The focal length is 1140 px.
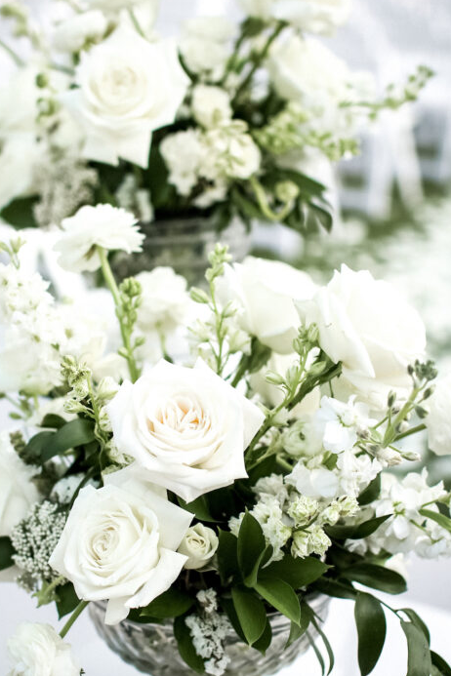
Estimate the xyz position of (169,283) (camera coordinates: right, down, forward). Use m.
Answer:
(-0.05, -0.05, 1.05)

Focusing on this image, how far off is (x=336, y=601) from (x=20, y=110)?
71 centimetres

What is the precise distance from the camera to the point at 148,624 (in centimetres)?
88

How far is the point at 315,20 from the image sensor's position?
47.1 inches

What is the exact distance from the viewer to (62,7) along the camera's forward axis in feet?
6.03

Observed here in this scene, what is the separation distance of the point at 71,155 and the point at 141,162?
0.58ft

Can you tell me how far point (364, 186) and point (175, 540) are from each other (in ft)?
19.7

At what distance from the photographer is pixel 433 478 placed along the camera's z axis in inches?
122

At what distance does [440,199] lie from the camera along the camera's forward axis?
20.8 feet

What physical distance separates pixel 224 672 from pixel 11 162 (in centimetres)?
62

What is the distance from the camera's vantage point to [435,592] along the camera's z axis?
1635 millimetres

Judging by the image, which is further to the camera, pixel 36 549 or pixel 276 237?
pixel 276 237

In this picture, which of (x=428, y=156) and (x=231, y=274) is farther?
(x=428, y=156)

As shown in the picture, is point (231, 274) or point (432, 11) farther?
point (432, 11)

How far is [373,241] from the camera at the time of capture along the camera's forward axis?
17.7 ft

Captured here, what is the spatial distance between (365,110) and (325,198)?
0.11 meters

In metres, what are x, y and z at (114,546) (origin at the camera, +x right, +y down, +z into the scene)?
(-0.07, 0.14, 0.76)

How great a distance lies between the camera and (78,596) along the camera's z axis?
2.67ft

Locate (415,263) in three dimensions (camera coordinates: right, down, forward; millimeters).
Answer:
(843, -329, 5115)

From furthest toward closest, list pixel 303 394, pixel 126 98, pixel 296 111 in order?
pixel 296 111 > pixel 126 98 > pixel 303 394

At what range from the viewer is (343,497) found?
0.77 m

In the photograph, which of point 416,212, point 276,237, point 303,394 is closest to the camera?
point 303,394

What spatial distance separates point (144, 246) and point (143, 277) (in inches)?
10.4
